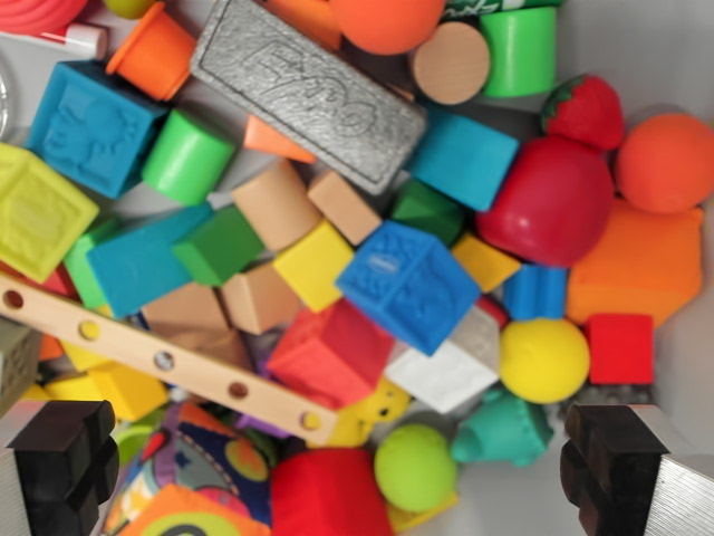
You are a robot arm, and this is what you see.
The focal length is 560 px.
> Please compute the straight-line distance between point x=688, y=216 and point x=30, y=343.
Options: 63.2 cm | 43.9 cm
43.9 cm
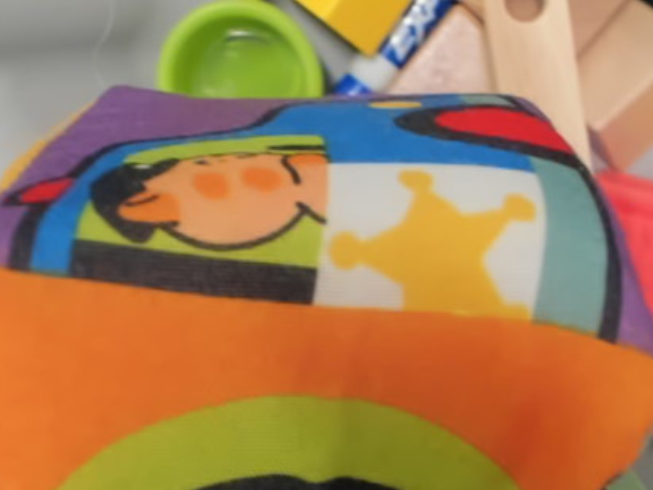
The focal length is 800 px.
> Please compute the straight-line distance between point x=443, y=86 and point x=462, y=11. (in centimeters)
2.6 cm
